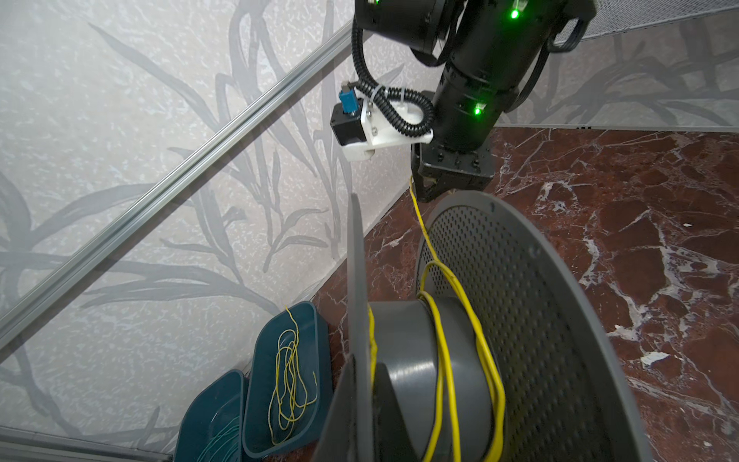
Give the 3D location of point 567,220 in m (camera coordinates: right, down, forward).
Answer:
(0.359, -0.016, 0.468)

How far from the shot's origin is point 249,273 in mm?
610

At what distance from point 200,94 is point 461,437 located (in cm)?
58.6

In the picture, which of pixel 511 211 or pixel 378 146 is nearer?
pixel 511 211

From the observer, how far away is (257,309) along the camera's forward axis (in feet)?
2.119

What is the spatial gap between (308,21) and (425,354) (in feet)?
2.086

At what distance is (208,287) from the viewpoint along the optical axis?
1.861ft

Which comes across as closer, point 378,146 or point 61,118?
point 378,146

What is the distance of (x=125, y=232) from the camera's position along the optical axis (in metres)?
0.430

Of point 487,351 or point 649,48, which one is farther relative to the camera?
point 649,48

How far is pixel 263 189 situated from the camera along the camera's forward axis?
0.576 metres

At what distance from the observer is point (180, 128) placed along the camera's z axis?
465 millimetres

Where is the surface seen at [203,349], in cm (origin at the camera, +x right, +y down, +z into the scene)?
(-38.1, 25.7, 59.7)

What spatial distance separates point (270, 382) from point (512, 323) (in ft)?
1.891

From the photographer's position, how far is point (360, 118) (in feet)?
0.760

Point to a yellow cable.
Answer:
(443, 343)

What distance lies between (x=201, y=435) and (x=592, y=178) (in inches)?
36.41

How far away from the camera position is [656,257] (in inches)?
14.61
